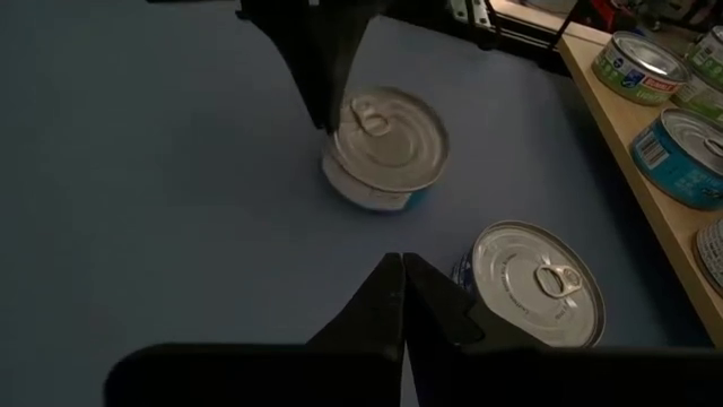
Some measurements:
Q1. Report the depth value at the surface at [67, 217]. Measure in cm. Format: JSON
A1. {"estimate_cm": 19.9}

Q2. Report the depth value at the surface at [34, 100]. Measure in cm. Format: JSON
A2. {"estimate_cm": 24.0}

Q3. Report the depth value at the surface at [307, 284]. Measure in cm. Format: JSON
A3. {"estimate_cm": 21.2}

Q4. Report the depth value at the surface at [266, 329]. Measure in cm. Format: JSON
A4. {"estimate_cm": 19.2}

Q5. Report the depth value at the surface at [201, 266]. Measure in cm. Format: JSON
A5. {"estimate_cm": 20.3}

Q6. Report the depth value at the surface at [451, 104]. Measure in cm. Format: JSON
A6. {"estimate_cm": 36.2}

